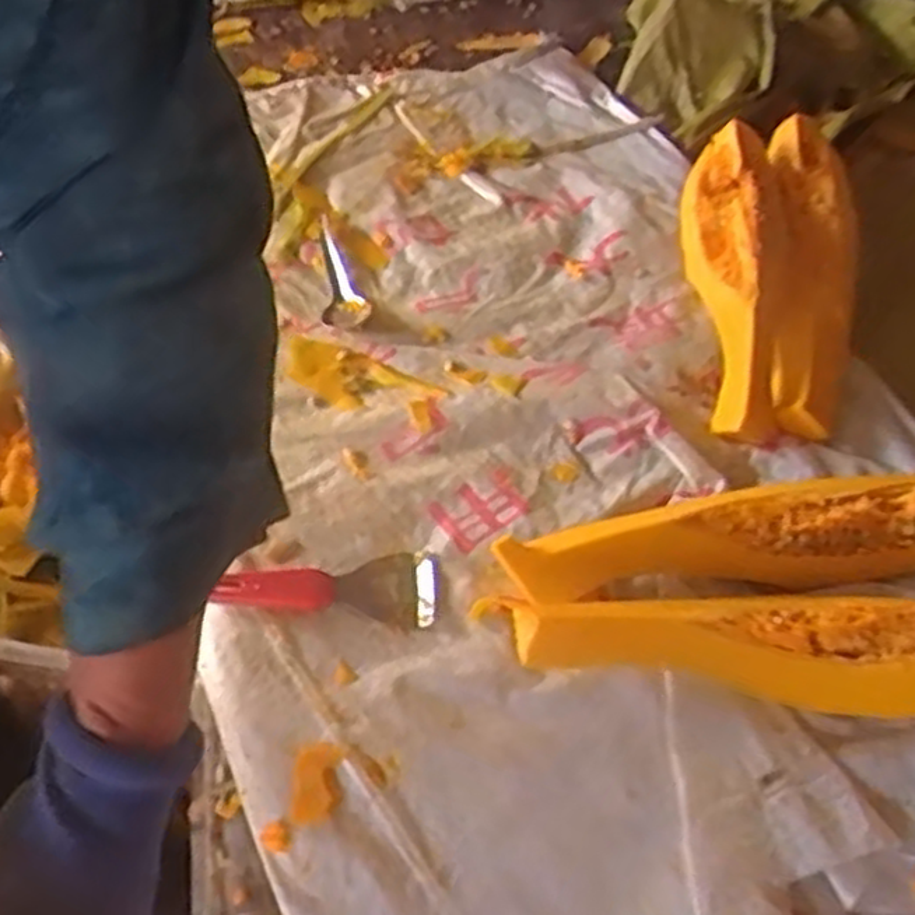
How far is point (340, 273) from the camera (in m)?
0.858
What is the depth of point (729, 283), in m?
0.773
